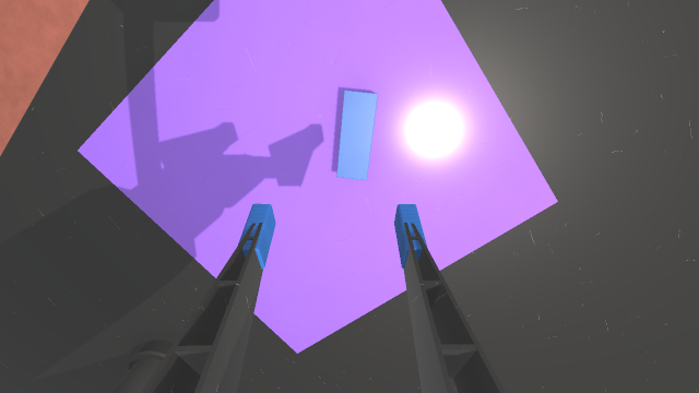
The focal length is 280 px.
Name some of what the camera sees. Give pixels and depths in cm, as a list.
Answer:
- block (356,134): 29.5 cm

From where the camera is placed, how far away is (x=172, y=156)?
0.333 m

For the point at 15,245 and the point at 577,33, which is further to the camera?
the point at 15,245

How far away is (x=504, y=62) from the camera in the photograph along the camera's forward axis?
0.287 m

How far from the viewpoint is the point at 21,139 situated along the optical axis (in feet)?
1.103

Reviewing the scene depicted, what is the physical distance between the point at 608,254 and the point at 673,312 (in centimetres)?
14.3

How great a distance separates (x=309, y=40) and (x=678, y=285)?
1.817 feet

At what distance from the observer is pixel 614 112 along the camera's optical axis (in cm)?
29.9

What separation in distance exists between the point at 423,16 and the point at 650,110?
0.262 meters

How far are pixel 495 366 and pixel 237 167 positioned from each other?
47.3 centimetres

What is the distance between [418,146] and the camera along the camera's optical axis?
31.7 centimetres

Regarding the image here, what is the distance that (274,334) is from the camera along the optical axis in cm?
42.6

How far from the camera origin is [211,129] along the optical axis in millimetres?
320

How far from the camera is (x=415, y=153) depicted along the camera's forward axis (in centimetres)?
32.0

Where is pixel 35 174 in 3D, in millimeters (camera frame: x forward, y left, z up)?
(351, 394, 28)

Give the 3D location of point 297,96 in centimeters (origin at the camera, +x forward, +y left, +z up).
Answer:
(30.4, 5.6, 10.9)

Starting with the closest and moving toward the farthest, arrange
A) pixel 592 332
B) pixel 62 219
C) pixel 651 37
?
pixel 651 37 → pixel 62 219 → pixel 592 332

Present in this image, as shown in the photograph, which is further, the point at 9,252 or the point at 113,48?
the point at 9,252
